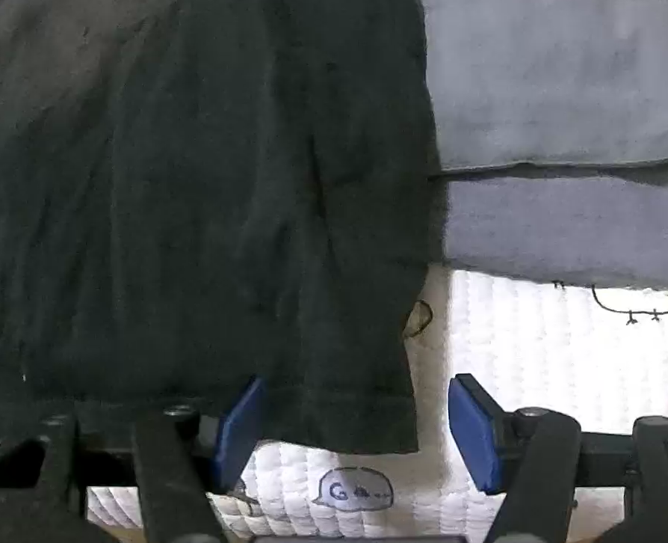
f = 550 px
Prompt: Between the surface at column 61, row 203 and the surface at column 293, row 493, what's closest to the camera?
Response: That's the surface at column 293, row 493.

Prompt: For this image, is the camera closer to the surface at column 39, row 107 or not, when compared with the surface at column 599, row 422?
Response: no

Prompt: Is the surface at column 81, row 29 farther from the camera than the surface at column 80, row 183?
Response: yes

Prompt: Tell me the distance from the viewpoint to the surface at column 622, row 34. (in cm)
Response: Approximately 22.5 cm.

Prompt: Using depth, how far is the surface at column 80, row 183 from the surface at column 39, row 107 in cm?
Response: ~6.9 cm

Prompt: Could you work out the distance between the surface at column 61, row 203 and the surface at column 81, row 29 in cm?
Response: 12.6 cm or so.

